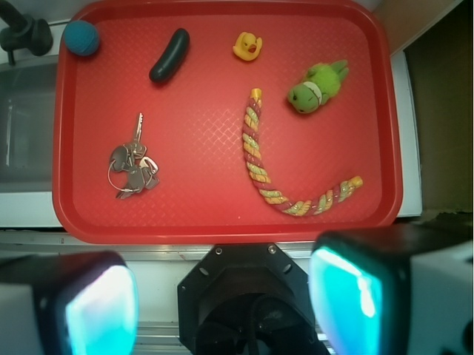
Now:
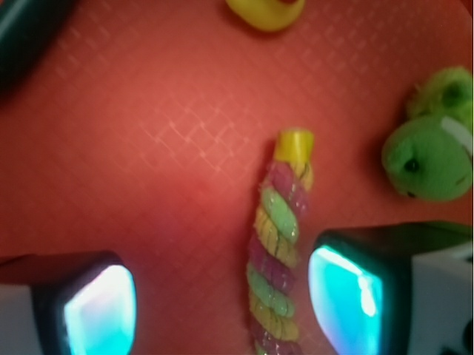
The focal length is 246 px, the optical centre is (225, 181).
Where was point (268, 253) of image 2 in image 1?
[248, 126]
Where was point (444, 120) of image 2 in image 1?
[305, 82]
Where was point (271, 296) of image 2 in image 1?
[249, 139]
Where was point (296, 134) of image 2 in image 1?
[255, 89]
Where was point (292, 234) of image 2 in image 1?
[255, 119]
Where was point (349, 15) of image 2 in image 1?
[279, 52]
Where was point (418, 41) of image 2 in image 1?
[311, 57]
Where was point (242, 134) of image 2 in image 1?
[240, 94]
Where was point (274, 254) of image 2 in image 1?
[250, 125]
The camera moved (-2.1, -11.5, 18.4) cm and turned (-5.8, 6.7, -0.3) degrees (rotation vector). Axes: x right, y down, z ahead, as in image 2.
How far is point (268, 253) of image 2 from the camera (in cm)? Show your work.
Same point in image 1: (248, 126)
Lens distortion: small
With the camera's turn undone = (248, 126) rotated by (5.8, -6.7, 0.3) degrees = (220, 99)
Disparity in y = 99 - 253 = -154 px
Pixels from centre = 99 - 181 = -82 px
Depth = (focal length * move down - pixels from centre * move ahead) / disparity = (246 * (-11.5) - (-82) * 18.4) / (-154) = (-2829 - (-1508.8)) / (-154) = -1320.2 / (-154) = 8.6 cm
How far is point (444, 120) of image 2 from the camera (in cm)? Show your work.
Same point in image 1: (305, 82)
Lens distortion: too large to triangulate
Depth: about 8.3 cm
